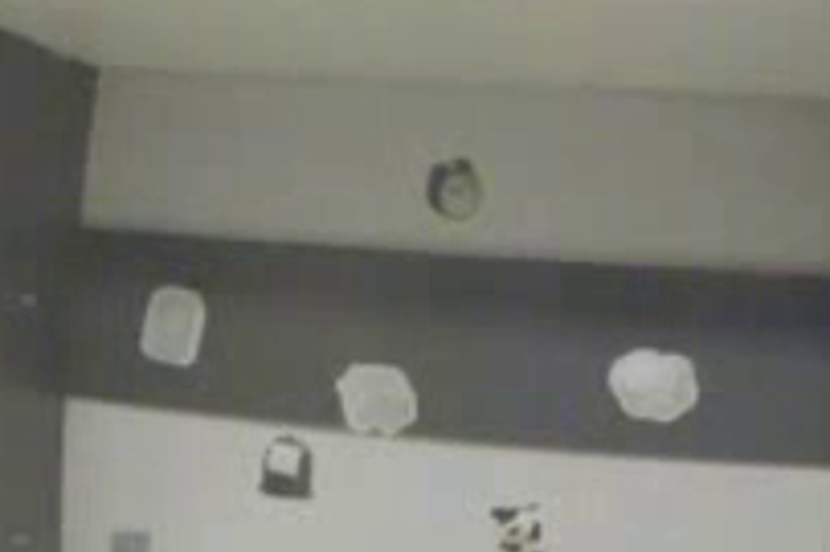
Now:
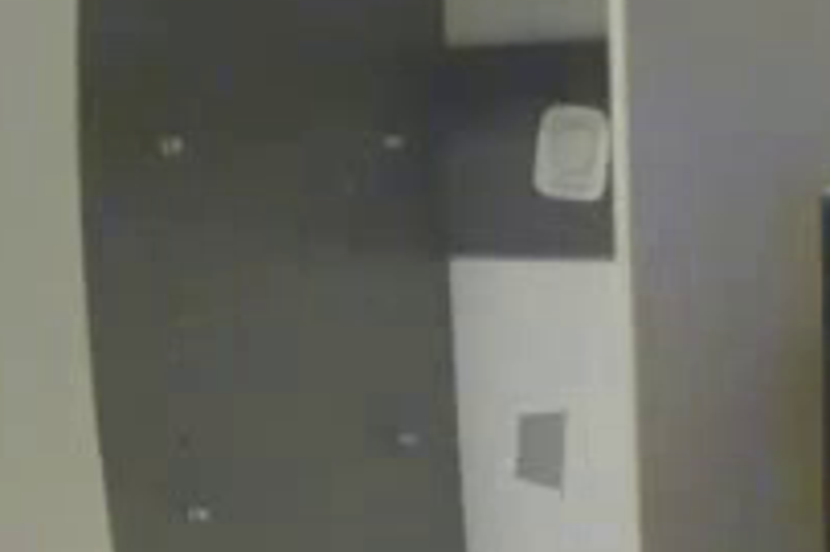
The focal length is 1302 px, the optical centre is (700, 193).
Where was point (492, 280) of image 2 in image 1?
[98, 419]
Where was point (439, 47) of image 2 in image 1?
[75, 226]
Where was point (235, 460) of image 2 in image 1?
out of view
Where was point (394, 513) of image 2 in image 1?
out of view
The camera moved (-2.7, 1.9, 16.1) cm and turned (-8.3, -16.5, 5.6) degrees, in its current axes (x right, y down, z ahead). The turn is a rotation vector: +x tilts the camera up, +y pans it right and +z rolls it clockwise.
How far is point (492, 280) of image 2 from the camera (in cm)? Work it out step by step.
Same point in image 1: (98, 419)
Lens distortion: too large to triangulate
Depth ~ 68.0 cm
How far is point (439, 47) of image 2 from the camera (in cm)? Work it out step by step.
Same point in image 1: (75, 226)
Lens distortion: too large to triangulate
Depth ~ 66.4 cm
